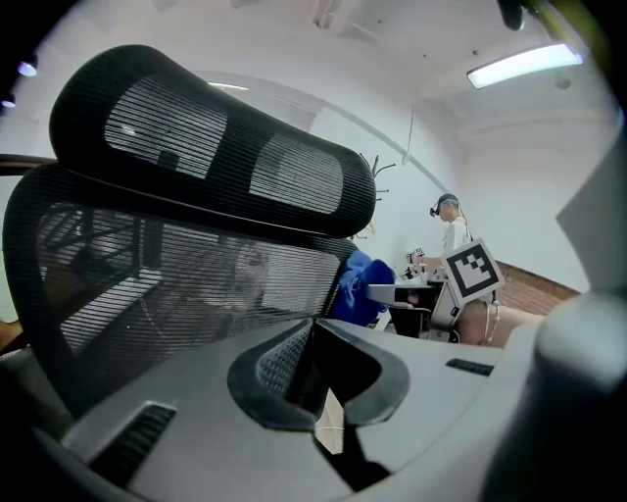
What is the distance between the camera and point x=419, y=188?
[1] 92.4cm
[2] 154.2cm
2
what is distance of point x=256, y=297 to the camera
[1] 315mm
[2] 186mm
2
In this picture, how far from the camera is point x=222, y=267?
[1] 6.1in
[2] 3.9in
1
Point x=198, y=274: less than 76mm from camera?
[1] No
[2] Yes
1
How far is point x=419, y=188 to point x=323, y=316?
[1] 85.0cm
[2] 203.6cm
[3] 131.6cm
2
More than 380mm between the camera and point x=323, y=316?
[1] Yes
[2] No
2
